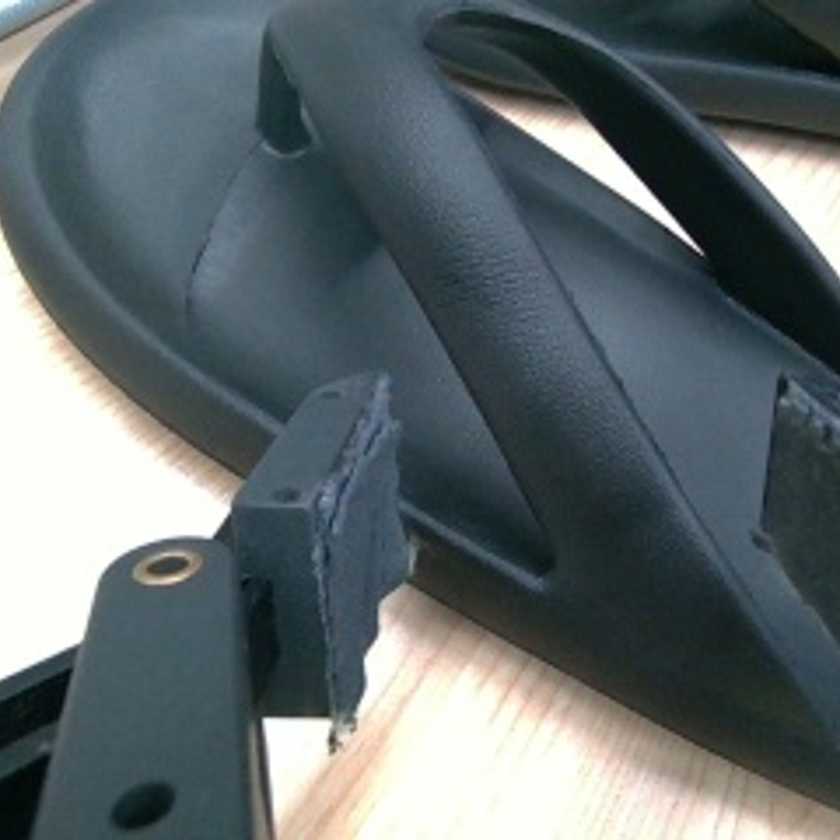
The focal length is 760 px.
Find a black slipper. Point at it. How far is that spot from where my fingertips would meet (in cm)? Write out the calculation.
Where the fingertips would meet: at (575, 433), depth: about 11.2 cm
Black slipper: at (309, 243), depth: about 16.8 cm
Ahead = object depth - fingertip depth = 16.8 - 11.2 = 5.6 cm
Right of the fingertips: about -5.4 cm
Down from the fingertips: about -4.1 cm
Distance = sqrt(ahead^2 + right^2 + down^2) = sqrt(5.6^2 + (-5.4)^2 + (-4.1)^2) = 8.8 cm
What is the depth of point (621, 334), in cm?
18.0
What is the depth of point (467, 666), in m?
0.155
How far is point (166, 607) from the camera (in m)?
0.064
